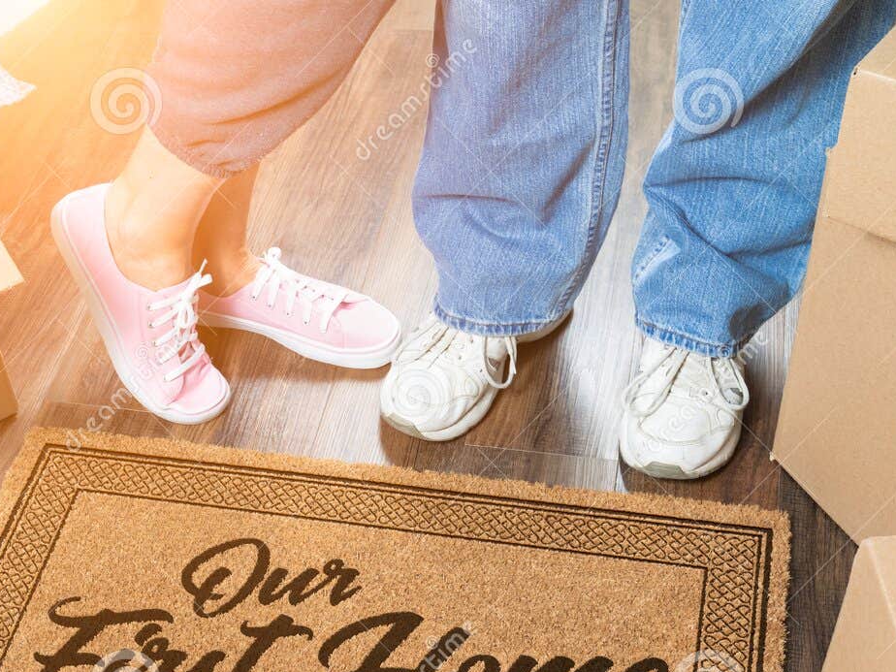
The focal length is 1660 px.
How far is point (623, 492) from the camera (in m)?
1.492
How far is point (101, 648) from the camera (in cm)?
142.4
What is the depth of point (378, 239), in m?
1.761
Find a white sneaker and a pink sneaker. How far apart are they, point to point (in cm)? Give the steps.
White sneaker: at (449, 379), depth ≈ 153.6 cm
Pink sneaker: at (142, 320), depth ≈ 156.9 cm
Offset across the image ≈ 29.3 cm
Depth offset = 156.9 - 153.6 = 3.3 cm
Distance = √(offset across the image² + depth offset²) = √(29.3² + 3.3²) = 29.5 cm
